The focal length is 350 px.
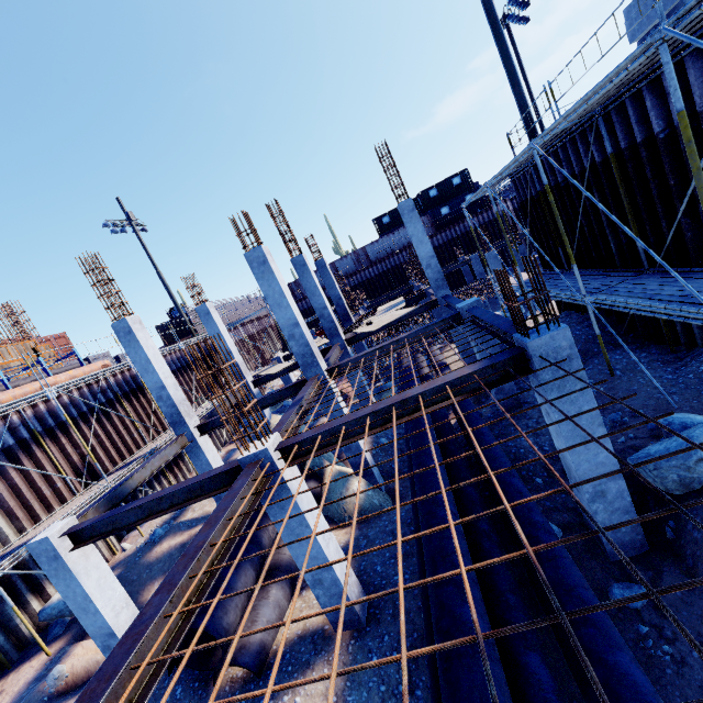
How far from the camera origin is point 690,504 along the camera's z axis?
2.17 meters

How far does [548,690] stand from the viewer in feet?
12.2

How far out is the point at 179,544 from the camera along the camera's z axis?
12.1 meters

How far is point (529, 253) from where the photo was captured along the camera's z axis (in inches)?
1599

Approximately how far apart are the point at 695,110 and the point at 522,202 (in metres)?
8.12

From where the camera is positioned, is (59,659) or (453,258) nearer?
(59,659)

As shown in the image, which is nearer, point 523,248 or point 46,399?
point 46,399

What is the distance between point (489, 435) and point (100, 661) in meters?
11.3

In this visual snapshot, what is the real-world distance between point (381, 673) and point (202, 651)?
3.49m

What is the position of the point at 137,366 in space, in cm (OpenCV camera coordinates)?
(-692, 48, 1139)

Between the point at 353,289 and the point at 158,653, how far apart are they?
37.7m

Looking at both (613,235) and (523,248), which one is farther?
(523,248)

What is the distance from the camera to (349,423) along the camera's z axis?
19.6 feet

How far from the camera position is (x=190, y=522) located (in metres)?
13.2

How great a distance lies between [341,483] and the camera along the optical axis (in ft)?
36.9

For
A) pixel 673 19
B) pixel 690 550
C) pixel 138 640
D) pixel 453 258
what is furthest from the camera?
pixel 453 258

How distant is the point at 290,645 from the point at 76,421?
511 inches

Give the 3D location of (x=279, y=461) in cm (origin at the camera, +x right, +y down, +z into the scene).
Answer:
(-125, 192, 611)

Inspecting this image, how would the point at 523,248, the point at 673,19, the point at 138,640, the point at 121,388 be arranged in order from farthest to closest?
1. the point at 523,248
2. the point at 121,388
3. the point at 673,19
4. the point at 138,640

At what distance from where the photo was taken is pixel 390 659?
210 cm

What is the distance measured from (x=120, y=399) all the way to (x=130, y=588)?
8597 mm

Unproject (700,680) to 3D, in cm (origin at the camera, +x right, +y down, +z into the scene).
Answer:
(433, 408, 436)

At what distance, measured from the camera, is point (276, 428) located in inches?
286
